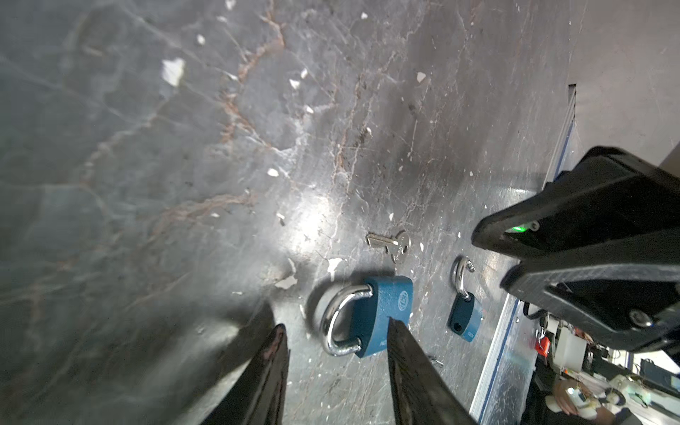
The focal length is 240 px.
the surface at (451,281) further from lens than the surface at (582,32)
No.
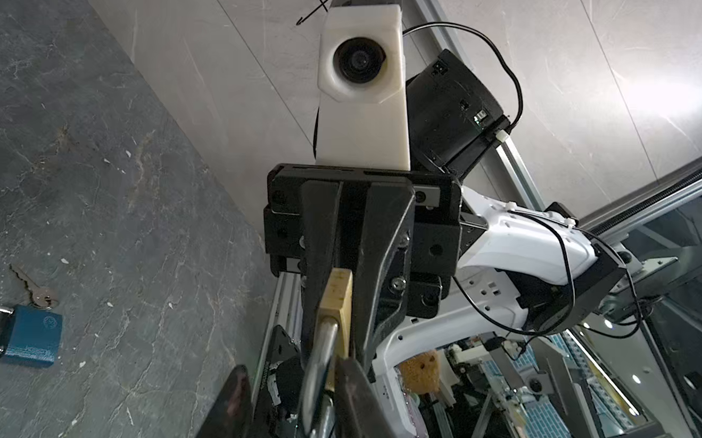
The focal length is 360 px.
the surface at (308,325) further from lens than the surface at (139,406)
No.
